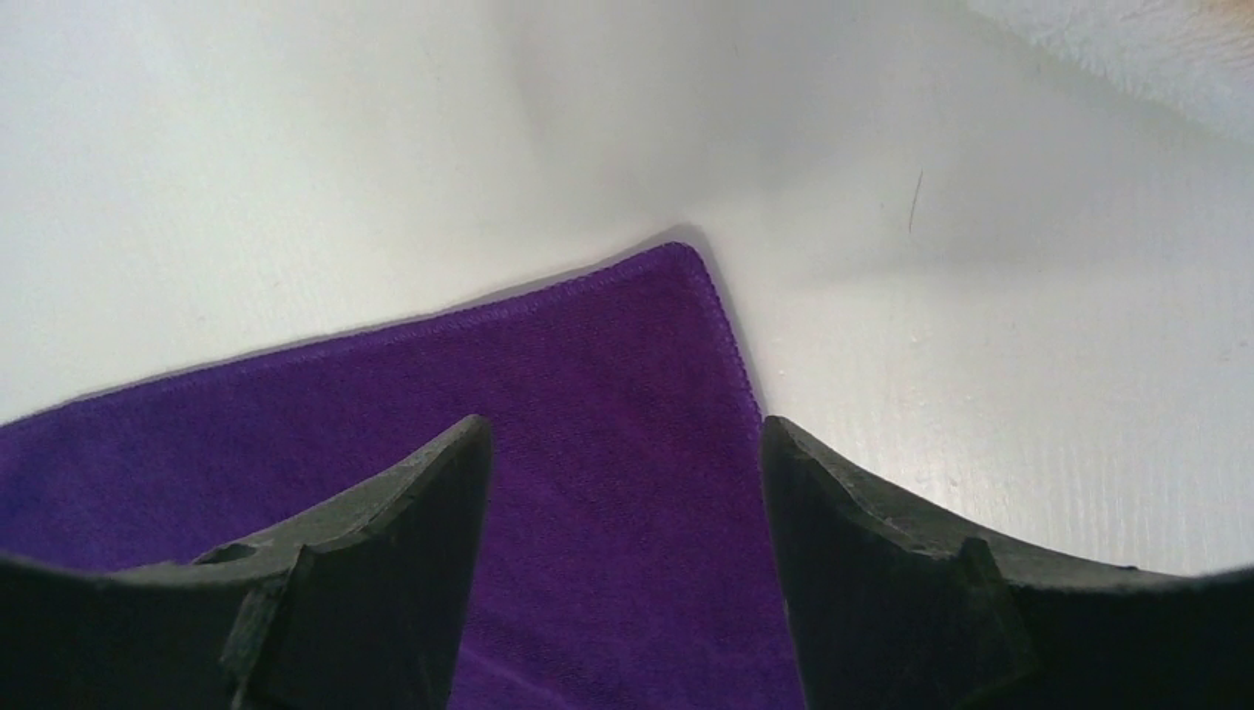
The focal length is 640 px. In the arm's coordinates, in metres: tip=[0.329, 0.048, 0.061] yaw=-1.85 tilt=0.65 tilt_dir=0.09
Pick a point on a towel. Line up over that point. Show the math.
Towel: at (1168, 48)
Going straight down, the gripper lands at: (672, 361)
Offset right in the picture ≈ 0.112 m
Offset up in the picture ≈ 0.085 m
Picture right, in the arm's axes = (cos(yaw), sin(yaw)) = (cos(-1.85), sin(-1.85)) = (-0.276, -0.961)
Picture up, in the arm's axes = (-sin(yaw), cos(yaw)) = (0.961, -0.276)
Move = offset right × picture right + offset up × picture up = 0.112 × (-0.276, -0.961) + 0.085 × (0.961, -0.276) = (0.051, -0.131) m
New position = tip + move = (0.329, 0.048) + (0.051, -0.131) = (0.380, -0.083) m
Distance to move = √(0.051² + (-0.131)²) = 0.141 m
Lined up before the move (within 0.02 m)? 0.141 ≥ 0.02, so no
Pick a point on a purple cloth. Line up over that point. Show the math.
Purple cloth: at (629, 602)
Going straight down, the gripper lands at: (672, 361)
Offset right in the picture ≈ -0.014 m
Offset up in the picture ≈ -0.090 m
Picture right, in the arm's axes = (cos(yaw), sin(yaw)) = (cos(-1.85), sin(-1.85)) = (-0.276, -0.961)
Picture up, in the arm's axes = (-sin(yaw), cos(yaw)) = (0.961, -0.276)
Move = offset right × picture right + offset up × picture up = -0.014 × (-0.276, -0.961) + (-0.090) × (0.961, -0.276) = (-0.083, 0.038) m
New position = tip + move = (0.329, 0.048) + (-0.083, 0.038) = (0.246, 0.086) m
Distance to move = √((-0.083)² + 0.038²) = 0.091 m
Lined up before the move (within 0.02 m)? 0.091 ≥ 0.02, so no
